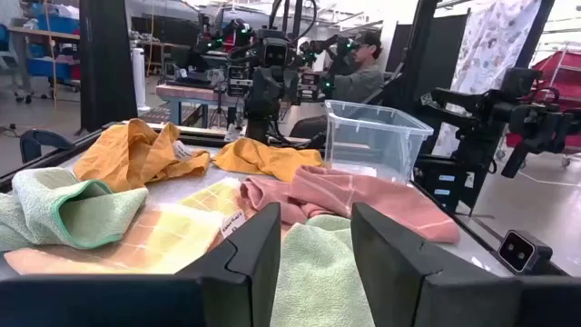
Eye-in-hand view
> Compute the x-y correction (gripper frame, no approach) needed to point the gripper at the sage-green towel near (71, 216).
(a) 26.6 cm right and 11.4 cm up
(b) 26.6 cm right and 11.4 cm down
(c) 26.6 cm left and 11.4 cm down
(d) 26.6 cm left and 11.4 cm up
c
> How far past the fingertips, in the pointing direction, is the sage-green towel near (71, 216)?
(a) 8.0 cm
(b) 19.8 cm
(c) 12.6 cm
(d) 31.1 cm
b
